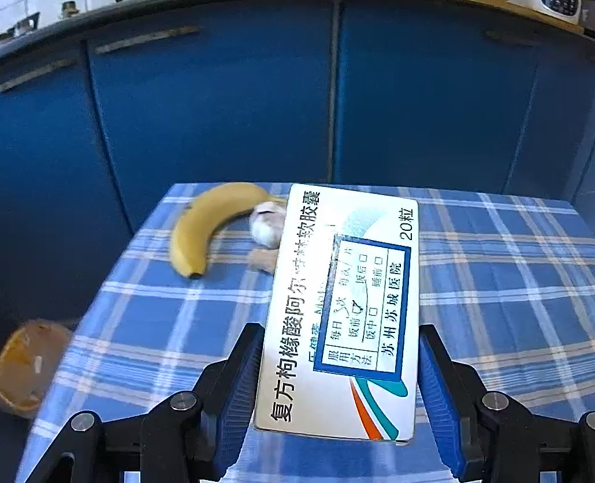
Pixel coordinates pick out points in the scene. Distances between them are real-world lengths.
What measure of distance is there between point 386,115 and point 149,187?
42.7 cm

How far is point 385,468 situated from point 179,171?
517 millimetres

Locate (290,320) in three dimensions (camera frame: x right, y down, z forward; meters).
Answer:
(-0.003, 0.025, 0.112)

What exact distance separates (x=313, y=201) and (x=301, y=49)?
44.8 cm

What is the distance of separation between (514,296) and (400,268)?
0.226 m

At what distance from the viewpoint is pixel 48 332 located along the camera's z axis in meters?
0.616

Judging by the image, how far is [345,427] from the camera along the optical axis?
97mm

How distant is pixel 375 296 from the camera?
0.377 feet

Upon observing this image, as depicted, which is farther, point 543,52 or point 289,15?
point 543,52

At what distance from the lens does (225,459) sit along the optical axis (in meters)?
0.070

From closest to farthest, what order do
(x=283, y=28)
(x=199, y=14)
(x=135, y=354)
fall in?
(x=135, y=354) → (x=199, y=14) → (x=283, y=28)

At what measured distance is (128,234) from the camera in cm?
60.1

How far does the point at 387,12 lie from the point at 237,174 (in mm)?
366

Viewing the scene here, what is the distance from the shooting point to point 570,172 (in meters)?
0.818

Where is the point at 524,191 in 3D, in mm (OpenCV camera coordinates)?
(605, -135, 812)

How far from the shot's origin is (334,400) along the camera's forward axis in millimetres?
100

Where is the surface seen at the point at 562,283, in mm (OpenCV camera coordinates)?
(259, 43, 279)

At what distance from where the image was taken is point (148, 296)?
0.300 metres

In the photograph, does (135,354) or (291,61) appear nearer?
(135,354)

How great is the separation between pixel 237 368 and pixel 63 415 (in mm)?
217

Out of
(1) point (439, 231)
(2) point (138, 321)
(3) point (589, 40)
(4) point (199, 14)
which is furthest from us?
(3) point (589, 40)

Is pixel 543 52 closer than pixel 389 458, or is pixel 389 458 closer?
pixel 389 458

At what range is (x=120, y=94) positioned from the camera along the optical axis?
455mm
